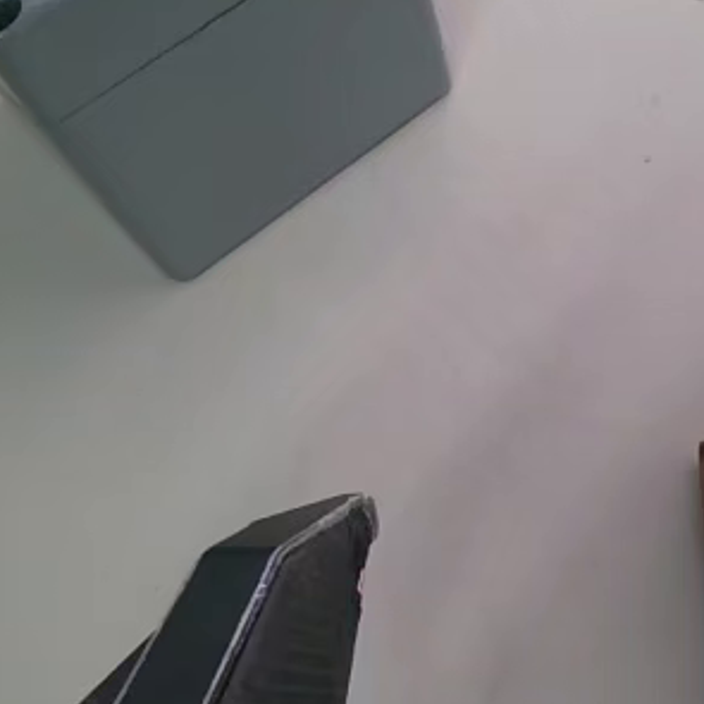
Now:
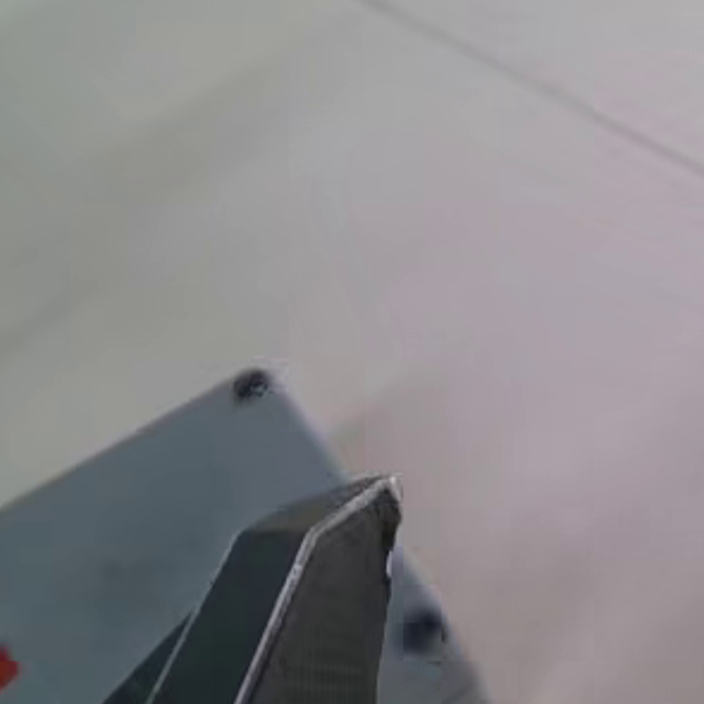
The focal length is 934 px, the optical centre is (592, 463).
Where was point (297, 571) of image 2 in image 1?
on the gripper
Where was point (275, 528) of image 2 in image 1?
on the gripper
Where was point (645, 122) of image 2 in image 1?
out of view
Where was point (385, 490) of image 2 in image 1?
on the gripper
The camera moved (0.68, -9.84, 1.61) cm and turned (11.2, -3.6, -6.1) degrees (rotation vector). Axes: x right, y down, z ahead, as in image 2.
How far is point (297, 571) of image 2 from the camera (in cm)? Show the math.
In image 1: it moves with the camera, so can't triangulate
Depth by eye ~ 7.3 cm
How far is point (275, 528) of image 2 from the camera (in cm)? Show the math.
In image 1: it moves with the camera, so can't triangulate
Depth by eye ~ 8.0 cm
